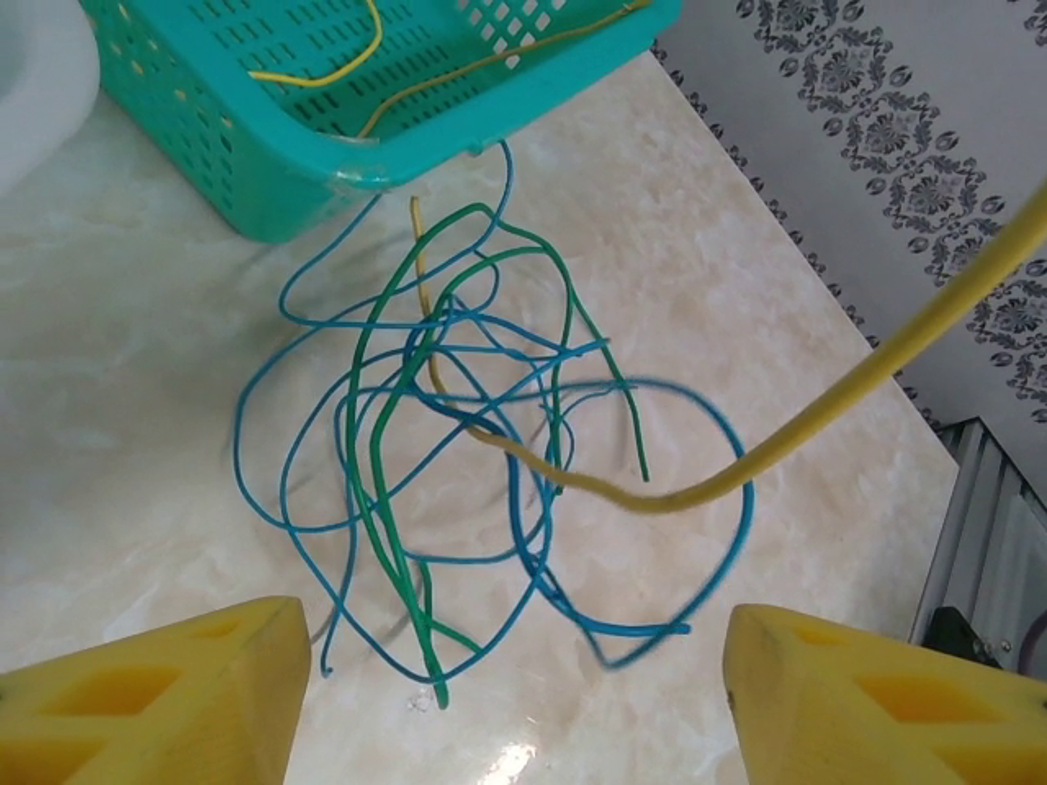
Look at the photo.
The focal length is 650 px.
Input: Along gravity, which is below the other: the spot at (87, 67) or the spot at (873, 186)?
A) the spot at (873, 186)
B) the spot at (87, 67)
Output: A
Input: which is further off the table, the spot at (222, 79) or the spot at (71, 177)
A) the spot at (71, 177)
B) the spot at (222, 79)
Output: B
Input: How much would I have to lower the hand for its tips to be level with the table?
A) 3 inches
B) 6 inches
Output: B
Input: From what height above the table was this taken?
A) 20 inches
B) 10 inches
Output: B
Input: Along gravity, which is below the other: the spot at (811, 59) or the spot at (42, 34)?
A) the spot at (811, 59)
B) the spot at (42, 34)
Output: A
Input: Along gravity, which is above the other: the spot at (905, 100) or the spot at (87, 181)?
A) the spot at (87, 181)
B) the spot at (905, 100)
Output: B
